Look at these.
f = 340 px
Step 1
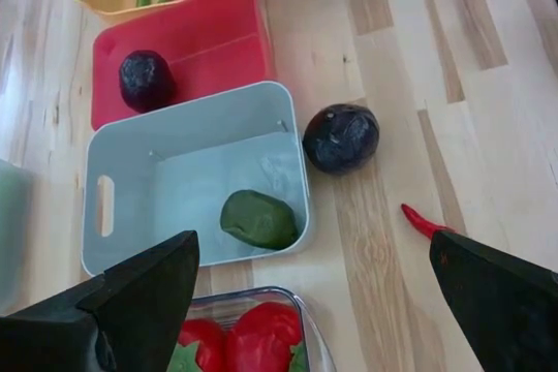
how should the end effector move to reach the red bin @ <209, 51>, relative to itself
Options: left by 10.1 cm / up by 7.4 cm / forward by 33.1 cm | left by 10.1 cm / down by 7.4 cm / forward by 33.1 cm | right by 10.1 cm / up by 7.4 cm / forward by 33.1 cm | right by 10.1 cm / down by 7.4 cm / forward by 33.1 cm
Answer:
left by 10.1 cm / up by 7.4 cm / forward by 33.1 cm
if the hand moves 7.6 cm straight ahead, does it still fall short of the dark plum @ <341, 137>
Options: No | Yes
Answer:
Yes
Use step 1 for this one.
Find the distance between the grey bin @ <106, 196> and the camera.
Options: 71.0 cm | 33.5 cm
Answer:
33.5 cm
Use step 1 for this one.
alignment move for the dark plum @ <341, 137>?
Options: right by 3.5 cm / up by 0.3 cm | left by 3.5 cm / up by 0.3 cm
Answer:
right by 3.5 cm / up by 0.3 cm
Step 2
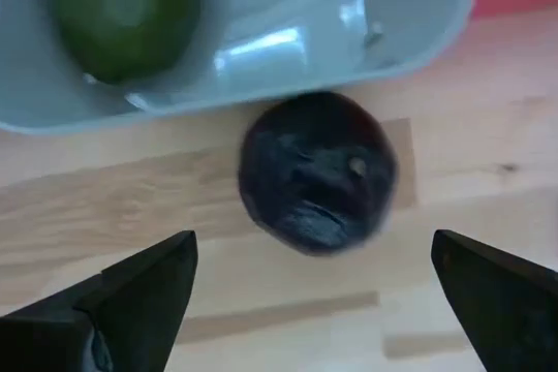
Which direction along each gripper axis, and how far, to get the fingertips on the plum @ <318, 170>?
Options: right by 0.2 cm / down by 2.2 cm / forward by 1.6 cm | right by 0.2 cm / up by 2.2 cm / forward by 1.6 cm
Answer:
right by 0.2 cm / up by 2.2 cm / forward by 1.6 cm
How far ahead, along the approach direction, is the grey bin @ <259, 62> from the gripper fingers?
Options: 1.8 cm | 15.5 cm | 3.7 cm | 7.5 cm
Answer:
7.5 cm
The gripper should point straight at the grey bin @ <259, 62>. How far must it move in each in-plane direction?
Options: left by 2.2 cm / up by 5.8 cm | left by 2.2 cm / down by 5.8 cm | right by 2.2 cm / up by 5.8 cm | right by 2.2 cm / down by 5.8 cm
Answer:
left by 2.2 cm / up by 5.8 cm
